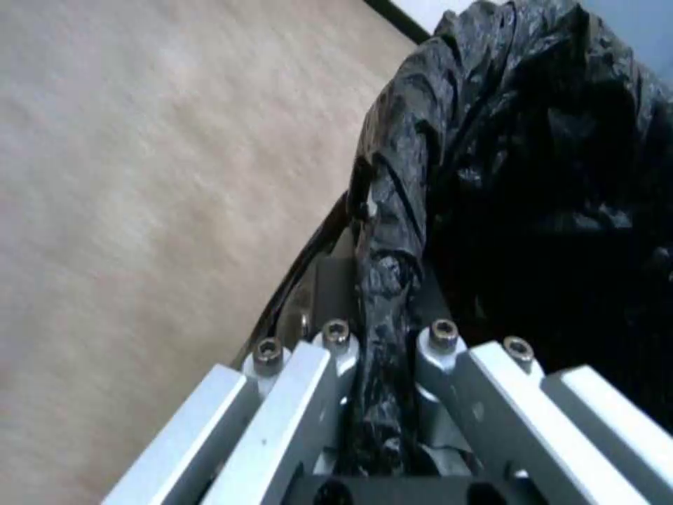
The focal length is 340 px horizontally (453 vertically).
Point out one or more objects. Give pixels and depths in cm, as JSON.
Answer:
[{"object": "black liner", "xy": [392, 231], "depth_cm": 10.3}]

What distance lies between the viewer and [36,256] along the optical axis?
0.349 meters

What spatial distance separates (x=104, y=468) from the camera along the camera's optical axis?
307 mm

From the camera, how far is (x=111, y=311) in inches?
14.34

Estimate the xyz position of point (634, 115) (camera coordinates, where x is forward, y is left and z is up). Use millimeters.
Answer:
(157, -137, 47)

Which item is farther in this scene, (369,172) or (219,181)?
(219,181)

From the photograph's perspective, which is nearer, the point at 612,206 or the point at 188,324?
the point at 612,206

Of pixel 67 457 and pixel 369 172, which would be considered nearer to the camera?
pixel 369 172

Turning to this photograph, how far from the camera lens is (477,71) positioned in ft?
0.463

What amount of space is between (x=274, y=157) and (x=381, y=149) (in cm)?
51.8

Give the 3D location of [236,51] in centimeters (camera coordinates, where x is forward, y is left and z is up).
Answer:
(68.2, 20.2, 29.9)

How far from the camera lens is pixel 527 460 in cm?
6.2

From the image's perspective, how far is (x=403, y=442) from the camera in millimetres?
84

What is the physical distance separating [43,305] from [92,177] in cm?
13.7

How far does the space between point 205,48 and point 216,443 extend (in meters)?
0.683

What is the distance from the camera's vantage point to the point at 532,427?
6.0cm

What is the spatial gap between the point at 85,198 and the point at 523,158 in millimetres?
455

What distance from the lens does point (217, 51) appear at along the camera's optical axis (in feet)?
2.132
